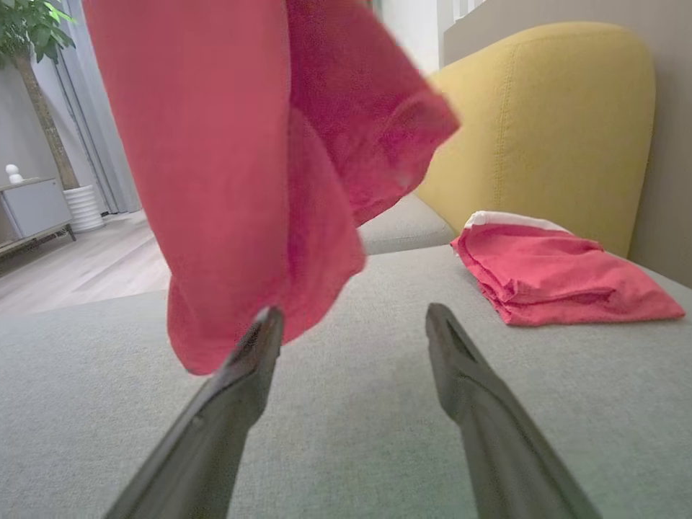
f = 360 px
Which of the yellow armchair at (538, 108) and the point at (67, 200) is at the greater distance from the camera?
point at (67, 200)

Which of the point at (630, 453) and the point at (193, 475) is at the greater distance from the camera?
point at (630, 453)

Which of the point at (269, 432) and the point at (101, 222) is at the greater distance from the camera?
point at (101, 222)

Which of the point at (609, 105) and the point at (22, 271) is at the greater distance from the camera?
point at (22, 271)

Determine the distance from the point at (609, 105) to the yellow armchair at (538, 108). Report lengths in centimetres.
12.4

